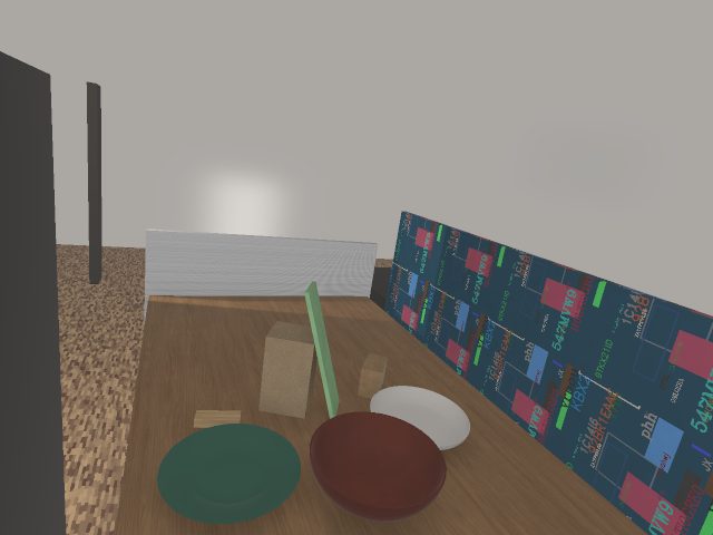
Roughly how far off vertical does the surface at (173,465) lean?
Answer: 78 deg
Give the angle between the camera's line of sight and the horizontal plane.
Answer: 14 deg
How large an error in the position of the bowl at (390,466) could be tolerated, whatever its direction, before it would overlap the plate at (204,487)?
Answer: 1.0 inches
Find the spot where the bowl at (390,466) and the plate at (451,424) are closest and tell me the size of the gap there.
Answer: 0.7 inches
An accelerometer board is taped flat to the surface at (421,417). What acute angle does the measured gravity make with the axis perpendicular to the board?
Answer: 0 deg
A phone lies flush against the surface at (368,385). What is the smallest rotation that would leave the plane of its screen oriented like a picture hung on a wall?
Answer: 0 deg
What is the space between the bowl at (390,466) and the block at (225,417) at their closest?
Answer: 6.0 inches
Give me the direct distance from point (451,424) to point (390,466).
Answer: 7.5 inches
